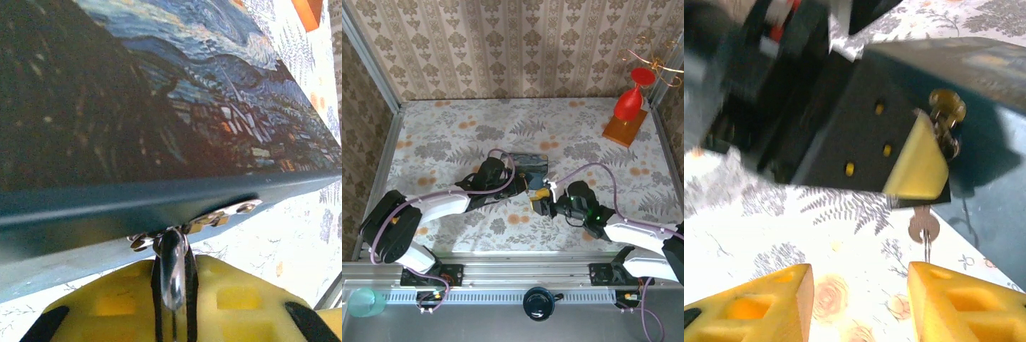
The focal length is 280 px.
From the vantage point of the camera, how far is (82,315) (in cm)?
6.1

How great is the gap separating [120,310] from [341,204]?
569mm

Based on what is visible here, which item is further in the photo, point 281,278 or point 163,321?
point 281,278

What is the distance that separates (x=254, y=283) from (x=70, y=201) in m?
0.052

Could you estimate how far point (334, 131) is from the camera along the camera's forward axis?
20.33 inches

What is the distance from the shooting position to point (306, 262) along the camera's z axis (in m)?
0.390

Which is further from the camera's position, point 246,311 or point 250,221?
point 250,221

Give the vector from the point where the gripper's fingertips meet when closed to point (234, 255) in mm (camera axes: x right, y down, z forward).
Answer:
(59, 47, 172)

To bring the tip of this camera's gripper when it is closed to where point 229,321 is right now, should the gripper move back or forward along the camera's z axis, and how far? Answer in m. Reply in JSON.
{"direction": "back", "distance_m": 0.036}

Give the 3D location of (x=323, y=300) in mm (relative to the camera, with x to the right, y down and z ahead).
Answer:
(240, 204, 433)

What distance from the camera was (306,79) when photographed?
16.84 inches

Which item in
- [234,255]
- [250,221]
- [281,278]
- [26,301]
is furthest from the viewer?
[281,278]

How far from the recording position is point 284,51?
374 millimetres

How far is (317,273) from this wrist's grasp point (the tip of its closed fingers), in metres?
0.412

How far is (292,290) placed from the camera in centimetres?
35.5

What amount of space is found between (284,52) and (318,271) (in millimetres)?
329

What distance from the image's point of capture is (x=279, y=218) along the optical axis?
1.103 feet

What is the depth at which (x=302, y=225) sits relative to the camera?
0.386 metres

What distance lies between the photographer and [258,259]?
11.73 inches

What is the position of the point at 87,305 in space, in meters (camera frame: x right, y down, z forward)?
(-0.020, 0.032, 0.066)

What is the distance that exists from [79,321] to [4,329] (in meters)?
0.103

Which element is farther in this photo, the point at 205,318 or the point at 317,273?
the point at 317,273

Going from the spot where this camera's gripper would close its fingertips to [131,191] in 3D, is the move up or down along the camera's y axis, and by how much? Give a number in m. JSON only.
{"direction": "up", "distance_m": 0.031}

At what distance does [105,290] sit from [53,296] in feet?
0.312

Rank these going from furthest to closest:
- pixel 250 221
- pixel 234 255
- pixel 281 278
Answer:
pixel 281 278 → pixel 250 221 → pixel 234 255

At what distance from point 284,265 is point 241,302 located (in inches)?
12.10

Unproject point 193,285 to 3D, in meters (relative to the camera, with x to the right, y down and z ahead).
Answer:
(0.006, 0.030, 0.072)
